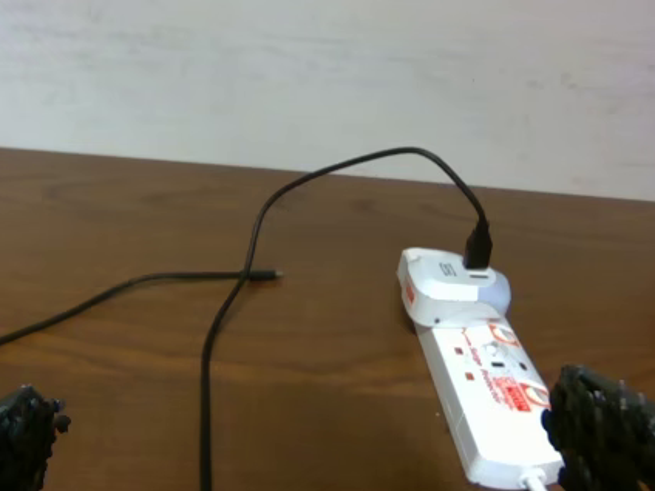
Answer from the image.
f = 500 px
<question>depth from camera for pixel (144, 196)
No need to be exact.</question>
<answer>Its depth is about 507 mm.</answer>
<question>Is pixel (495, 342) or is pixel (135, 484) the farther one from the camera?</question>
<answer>Pixel (495, 342) is more distant.</answer>
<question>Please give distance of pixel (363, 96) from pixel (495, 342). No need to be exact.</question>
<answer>Looks like 336 mm.</answer>
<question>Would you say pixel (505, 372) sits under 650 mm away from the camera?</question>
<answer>Yes.</answer>
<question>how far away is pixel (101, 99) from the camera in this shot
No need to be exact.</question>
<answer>About 556 mm.</answer>
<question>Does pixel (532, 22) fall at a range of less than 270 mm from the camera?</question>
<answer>No.</answer>
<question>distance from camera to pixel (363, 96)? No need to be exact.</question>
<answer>About 570 mm.</answer>
